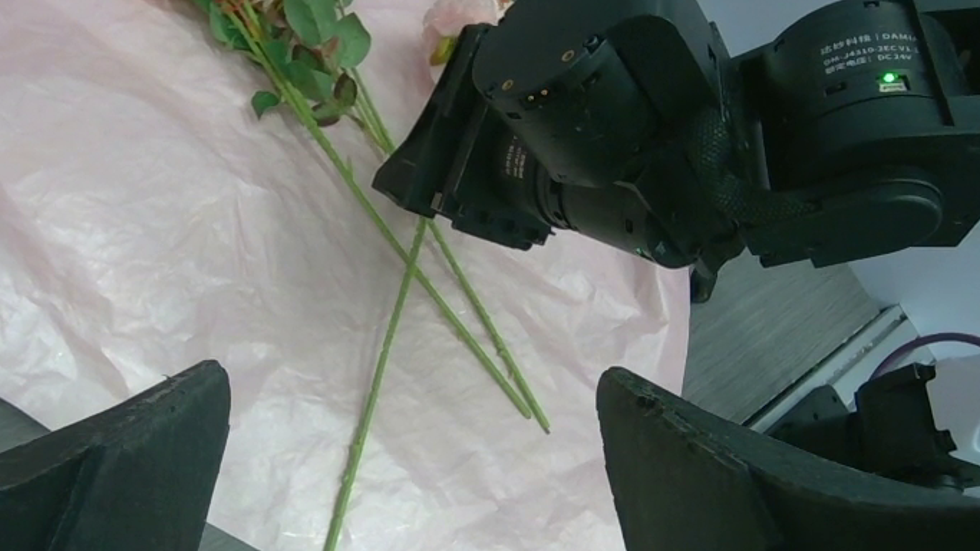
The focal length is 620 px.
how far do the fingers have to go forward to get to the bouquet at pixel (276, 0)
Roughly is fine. 14in.
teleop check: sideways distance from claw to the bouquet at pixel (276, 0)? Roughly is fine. 4in to the left.
